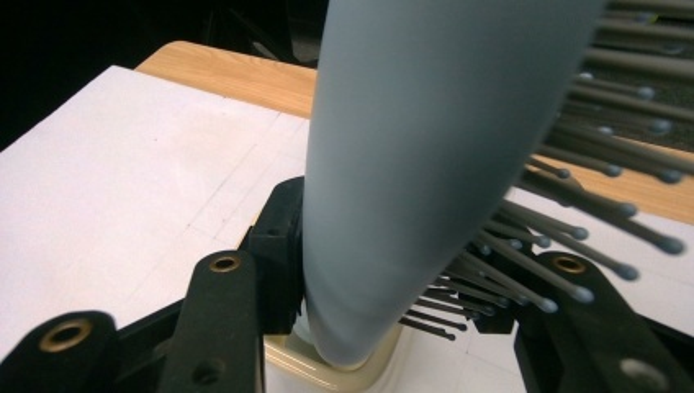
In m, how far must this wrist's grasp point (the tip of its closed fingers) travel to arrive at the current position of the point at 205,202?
0.250

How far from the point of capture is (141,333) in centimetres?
6.2

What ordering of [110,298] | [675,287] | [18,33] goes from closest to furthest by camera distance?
[675,287] < [110,298] < [18,33]

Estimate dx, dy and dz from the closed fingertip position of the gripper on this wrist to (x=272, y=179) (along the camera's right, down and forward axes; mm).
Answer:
(-77, -22, 216)

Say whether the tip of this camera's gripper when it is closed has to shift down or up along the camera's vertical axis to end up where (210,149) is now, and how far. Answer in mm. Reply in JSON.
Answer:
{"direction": "up", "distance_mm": 54}

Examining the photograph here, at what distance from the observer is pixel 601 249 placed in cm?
25.4

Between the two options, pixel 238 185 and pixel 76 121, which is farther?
pixel 76 121

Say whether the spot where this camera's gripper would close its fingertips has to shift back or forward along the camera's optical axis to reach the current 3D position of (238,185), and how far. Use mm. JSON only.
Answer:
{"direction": "forward", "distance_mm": 216}

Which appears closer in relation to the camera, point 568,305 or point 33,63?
point 568,305

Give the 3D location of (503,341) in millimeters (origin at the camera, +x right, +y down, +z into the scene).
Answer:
(100, 93, 226)

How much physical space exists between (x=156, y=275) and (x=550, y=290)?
0.292m

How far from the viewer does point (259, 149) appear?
0.353 meters

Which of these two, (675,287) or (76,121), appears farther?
(76,121)

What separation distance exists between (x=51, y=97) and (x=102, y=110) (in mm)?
749

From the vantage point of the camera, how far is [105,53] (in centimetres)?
107.2

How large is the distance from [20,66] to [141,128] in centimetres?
78.4

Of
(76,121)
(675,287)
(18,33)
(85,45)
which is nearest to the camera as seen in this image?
(675,287)

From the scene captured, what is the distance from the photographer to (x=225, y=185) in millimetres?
330

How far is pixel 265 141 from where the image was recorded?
0.359 meters

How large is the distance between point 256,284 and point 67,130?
464 mm

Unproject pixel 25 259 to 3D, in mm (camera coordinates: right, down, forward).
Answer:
(-279, 55, 307)

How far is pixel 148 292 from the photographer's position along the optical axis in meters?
0.276

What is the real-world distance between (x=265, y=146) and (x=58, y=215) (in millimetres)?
204

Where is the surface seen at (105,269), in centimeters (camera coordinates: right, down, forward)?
(-19.9, 6.0, 29.2)

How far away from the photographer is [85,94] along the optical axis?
0.444m

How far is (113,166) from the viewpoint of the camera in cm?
36.3

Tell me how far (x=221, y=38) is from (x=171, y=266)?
1.364 metres
